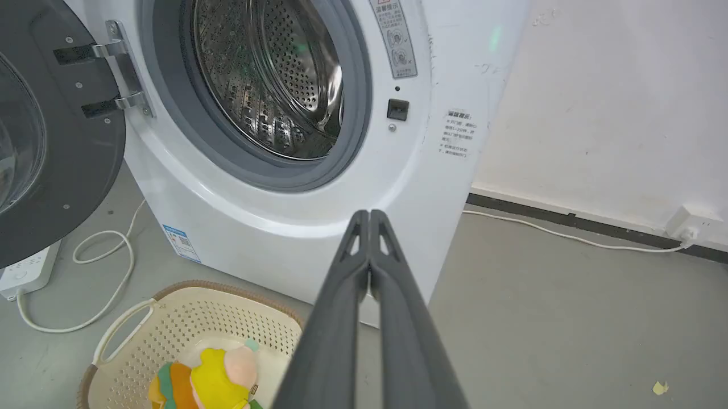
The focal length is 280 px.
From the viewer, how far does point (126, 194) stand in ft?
3.063

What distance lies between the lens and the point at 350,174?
38.3 centimetres

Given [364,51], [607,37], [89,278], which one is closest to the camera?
[364,51]

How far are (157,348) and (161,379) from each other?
0.083 metres

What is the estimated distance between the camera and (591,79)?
628mm

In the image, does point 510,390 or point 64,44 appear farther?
point 510,390

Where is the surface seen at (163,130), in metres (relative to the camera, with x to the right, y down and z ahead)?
(-0.334, -0.119, 0.461)

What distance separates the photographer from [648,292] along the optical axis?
2.234 feet

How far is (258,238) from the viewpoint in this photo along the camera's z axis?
20.20 inches

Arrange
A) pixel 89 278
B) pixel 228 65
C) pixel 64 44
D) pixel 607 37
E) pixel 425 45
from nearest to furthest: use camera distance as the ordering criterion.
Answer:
pixel 425 45 < pixel 64 44 < pixel 228 65 < pixel 607 37 < pixel 89 278

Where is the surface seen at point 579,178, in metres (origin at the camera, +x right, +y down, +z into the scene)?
(0.607, -0.063, 0.765)

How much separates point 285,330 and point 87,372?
0.278 m

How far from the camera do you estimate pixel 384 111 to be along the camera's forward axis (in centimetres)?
31.4

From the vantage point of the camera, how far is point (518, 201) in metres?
0.864

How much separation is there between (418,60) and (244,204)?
0.379 metres

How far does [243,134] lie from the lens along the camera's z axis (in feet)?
1.712

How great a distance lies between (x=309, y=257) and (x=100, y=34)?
44.9cm

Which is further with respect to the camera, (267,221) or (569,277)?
(569,277)

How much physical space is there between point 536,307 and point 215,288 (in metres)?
0.702

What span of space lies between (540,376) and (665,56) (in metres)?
0.722

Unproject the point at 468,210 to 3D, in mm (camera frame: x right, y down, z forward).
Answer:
(347, 31, 912)

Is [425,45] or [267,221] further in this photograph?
[267,221]

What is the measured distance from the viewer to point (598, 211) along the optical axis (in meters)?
0.798
